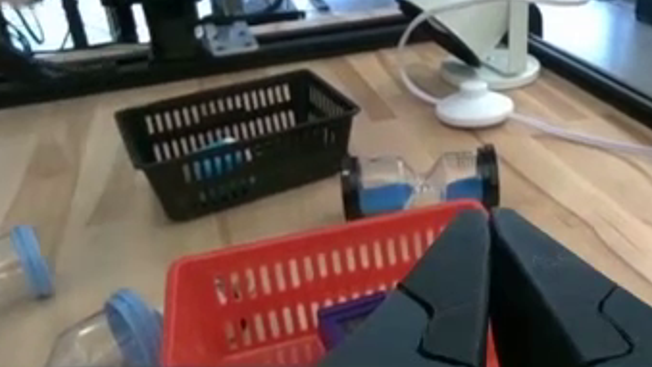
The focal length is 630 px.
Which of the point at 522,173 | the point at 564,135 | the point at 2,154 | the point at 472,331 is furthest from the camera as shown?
the point at 2,154

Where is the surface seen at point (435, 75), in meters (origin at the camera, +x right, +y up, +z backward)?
(0.116, 0.113, -0.646)

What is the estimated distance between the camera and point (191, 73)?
0.718 m

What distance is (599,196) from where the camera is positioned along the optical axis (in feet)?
1.345

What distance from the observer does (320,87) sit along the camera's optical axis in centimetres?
51.9

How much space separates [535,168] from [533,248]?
0.394m

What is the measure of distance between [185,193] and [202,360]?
166 mm

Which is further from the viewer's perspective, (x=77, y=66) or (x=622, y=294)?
(x=77, y=66)

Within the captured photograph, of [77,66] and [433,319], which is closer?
[433,319]

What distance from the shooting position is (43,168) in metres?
0.559

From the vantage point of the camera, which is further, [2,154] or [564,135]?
[2,154]

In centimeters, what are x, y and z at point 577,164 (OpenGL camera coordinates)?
(19.0, 1.4, -45.0)

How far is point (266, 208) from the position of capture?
456 millimetres

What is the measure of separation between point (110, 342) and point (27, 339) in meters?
0.067

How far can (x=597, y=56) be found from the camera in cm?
295.8

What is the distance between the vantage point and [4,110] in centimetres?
69.2

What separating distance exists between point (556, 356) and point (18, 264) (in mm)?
376

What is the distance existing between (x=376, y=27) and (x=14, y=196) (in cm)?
43.9

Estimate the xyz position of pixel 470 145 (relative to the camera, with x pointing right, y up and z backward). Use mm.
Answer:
(118, 31, -499)

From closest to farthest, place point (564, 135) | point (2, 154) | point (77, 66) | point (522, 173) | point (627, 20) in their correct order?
point (522, 173), point (564, 135), point (2, 154), point (77, 66), point (627, 20)

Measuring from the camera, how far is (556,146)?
47.8 cm

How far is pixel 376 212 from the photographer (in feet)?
1.317

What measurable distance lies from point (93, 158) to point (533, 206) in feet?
1.201
